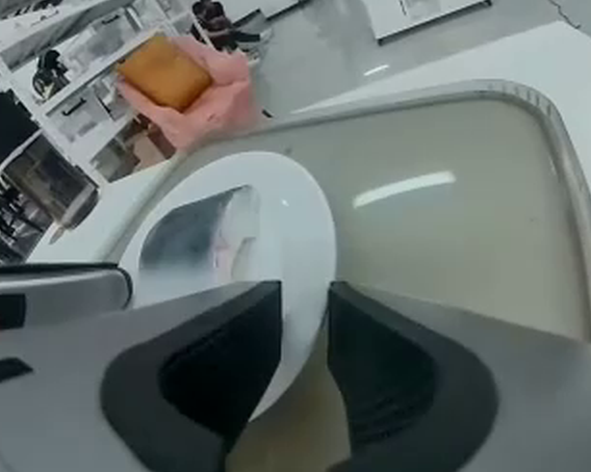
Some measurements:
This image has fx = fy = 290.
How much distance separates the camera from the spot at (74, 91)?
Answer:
144.0 cm.
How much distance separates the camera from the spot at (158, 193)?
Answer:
29.4 cm.
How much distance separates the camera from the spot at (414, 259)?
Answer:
12.0 cm.
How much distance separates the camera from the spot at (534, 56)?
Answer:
13.9 cm.
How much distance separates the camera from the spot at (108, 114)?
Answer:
169.2 cm.
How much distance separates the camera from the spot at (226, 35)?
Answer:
388.3 cm.
